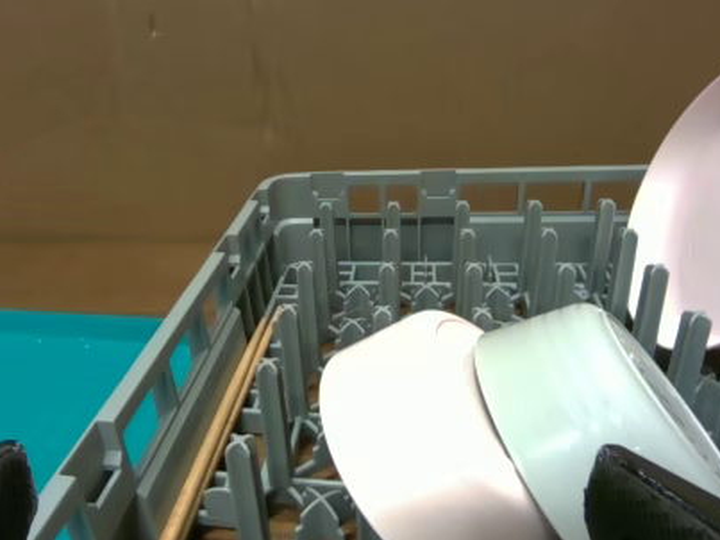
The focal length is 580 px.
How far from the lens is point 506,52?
53.9 centimetres

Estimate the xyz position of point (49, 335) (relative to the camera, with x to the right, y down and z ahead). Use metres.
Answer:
(-0.262, 0.055, 0.467)

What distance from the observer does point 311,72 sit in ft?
1.831

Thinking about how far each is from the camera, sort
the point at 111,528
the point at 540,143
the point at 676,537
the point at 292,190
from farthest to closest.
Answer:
the point at 540,143 → the point at 292,190 → the point at 111,528 → the point at 676,537

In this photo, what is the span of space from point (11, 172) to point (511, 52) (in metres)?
0.554

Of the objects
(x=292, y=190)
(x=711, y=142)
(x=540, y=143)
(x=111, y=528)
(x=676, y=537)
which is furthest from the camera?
(x=540, y=143)

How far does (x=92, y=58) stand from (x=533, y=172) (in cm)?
44.3

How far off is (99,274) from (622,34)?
0.548 metres

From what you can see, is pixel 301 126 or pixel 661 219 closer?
pixel 661 219

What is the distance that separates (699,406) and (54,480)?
0.329 meters

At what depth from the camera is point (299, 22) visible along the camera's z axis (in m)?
0.538

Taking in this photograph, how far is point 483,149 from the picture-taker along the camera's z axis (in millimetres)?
580

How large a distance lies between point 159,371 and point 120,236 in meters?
0.435

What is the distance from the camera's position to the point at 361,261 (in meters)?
0.522

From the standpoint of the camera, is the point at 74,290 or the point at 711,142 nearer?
the point at 711,142

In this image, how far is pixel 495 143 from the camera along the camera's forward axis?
577 mm

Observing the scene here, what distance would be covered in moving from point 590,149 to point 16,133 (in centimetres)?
60.3

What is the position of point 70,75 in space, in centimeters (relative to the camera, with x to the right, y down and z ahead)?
(-30.2, -20.2, 57.5)

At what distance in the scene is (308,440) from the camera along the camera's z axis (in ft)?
1.149

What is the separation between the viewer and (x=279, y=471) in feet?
0.995

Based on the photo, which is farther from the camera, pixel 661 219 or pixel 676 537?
pixel 661 219

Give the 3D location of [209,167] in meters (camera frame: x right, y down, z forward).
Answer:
(-0.162, -0.110, 0.609)

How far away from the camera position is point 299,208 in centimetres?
51.3
